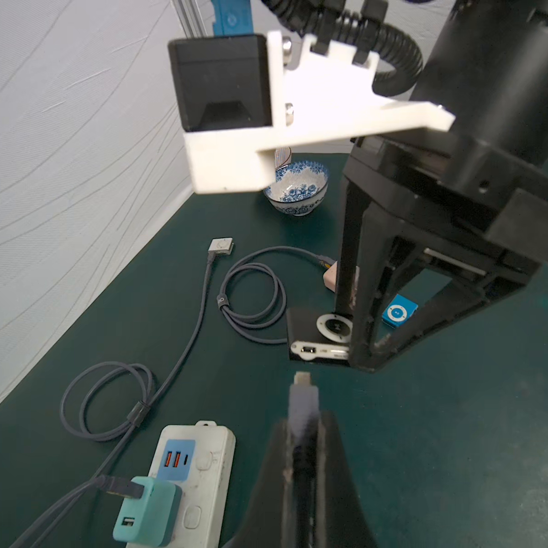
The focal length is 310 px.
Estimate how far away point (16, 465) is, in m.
0.38
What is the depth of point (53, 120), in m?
0.48
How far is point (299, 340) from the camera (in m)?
0.14
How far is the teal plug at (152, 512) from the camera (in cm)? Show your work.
Real size ~ 4.7 cm
Edges: (121, 505), (175, 518)
Size in the image = sqrt((175 - 121)**2 + (518 - 505)**2) = 56 px
Depth = focal length * real size / size in the image = 310 * 4.7 / 56 = 26.0 cm
